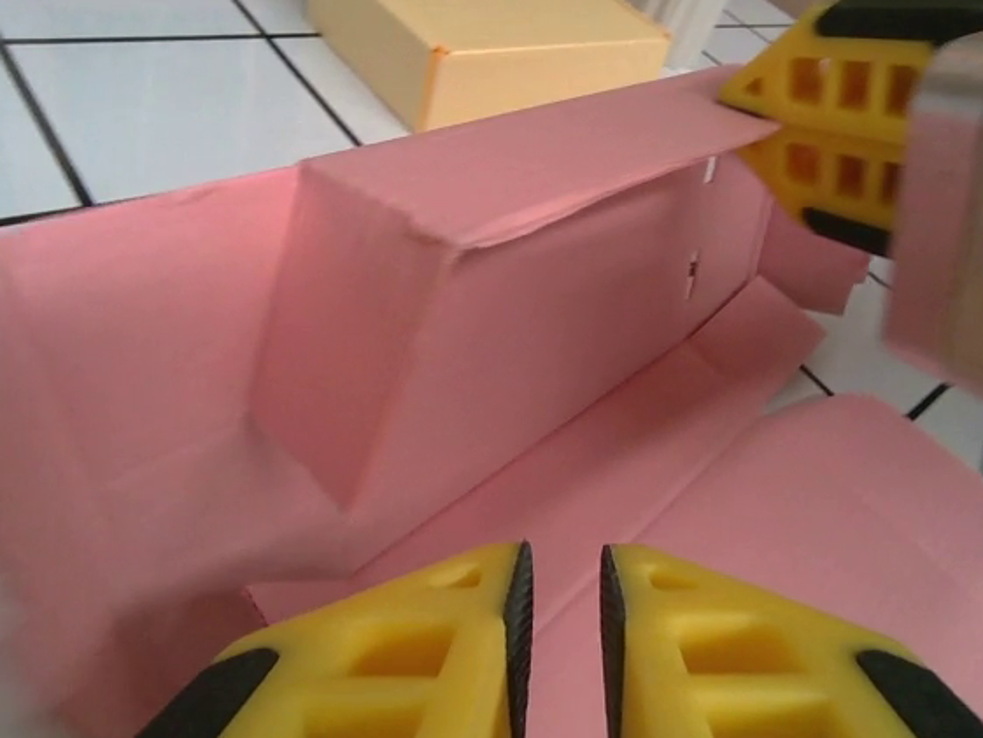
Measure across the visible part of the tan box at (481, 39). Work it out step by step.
Real size ≈ 17.1 cm
Edge pixels: (321, 32), (666, 49)
Size in the image = √((666 - 321)² + (49 - 32)²) = 345 px
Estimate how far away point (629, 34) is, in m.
0.346
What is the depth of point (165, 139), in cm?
24.7
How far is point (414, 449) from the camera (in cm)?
16.5
